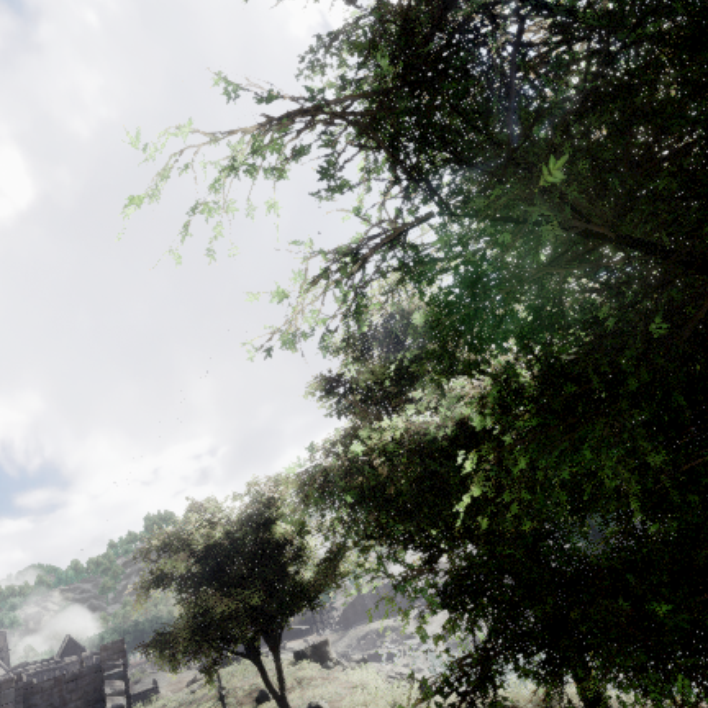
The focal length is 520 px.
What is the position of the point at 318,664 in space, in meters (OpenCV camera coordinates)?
(-2.17, 18.66, 31.01)

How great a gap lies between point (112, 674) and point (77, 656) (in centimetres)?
4720

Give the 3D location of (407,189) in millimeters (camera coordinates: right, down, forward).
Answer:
(233, -732, 2366)

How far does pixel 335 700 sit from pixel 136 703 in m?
26.5

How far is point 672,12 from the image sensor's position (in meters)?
1.41

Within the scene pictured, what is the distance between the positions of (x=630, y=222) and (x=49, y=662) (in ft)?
263

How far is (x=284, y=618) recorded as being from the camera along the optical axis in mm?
19088

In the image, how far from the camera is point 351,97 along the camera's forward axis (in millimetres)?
2064

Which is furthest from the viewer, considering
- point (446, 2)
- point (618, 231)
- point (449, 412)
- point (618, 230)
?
point (449, 412)

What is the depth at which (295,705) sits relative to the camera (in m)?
23.1

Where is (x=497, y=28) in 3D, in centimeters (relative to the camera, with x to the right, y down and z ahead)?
(69, -158, 262)

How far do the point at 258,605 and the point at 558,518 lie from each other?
17.6m

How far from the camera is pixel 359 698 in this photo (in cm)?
2090

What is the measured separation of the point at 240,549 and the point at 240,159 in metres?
21.5

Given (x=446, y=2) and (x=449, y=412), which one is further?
(x=449, y=412)

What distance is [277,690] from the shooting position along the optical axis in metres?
19.5

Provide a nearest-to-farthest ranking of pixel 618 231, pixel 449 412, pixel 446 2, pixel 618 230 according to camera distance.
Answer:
pixel 446 2 < pixel 618 231 < pixel 618 230 < pixel 449 412

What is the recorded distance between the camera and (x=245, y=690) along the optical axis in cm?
2781

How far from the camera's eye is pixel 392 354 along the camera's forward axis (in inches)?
566

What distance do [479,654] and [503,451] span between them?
3.13 m

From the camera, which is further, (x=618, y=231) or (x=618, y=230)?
(x=618, y=230)

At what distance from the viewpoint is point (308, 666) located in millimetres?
30757
